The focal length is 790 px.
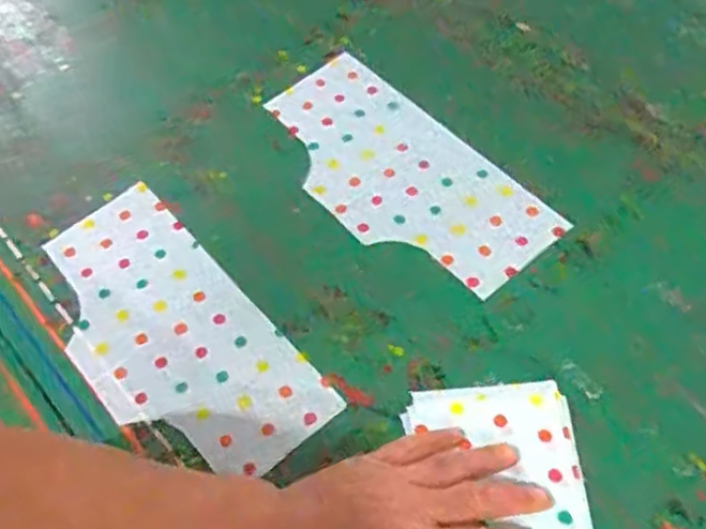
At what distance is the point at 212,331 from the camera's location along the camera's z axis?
24.76 inches

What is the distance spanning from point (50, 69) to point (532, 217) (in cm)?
54.1

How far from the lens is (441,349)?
607 millimetres

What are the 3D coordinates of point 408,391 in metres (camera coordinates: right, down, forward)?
(0.041, 0.094, 0.587)

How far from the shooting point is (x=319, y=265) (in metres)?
0.661

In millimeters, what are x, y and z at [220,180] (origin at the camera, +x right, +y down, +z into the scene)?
(-120, -76, 711)

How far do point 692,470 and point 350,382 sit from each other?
0.801 ft

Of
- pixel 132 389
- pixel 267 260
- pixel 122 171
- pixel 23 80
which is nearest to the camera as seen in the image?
pixel 132 389

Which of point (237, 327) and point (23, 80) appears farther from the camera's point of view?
point (23, 80)

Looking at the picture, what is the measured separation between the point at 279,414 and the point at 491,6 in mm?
521

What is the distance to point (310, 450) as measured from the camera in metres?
0.568

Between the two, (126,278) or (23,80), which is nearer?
(126,278)

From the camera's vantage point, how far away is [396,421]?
1.881ft

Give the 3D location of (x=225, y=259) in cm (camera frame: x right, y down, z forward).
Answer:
(-10.8, -0.4, 66.7)

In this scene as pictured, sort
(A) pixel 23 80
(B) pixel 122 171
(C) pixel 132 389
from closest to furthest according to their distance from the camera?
(C) pixel 132 389, (B) pixel 122 171, (A) pixel 23 80

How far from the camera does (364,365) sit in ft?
1.980

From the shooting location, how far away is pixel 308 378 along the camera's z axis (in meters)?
0.602

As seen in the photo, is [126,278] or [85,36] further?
[85,36]

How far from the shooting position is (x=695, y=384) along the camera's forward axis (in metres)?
0.590

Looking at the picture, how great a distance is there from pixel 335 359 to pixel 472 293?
123 mm

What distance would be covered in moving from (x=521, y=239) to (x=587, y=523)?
0.231 m

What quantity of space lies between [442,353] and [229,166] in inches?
10.49

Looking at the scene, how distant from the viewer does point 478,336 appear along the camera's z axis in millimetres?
611
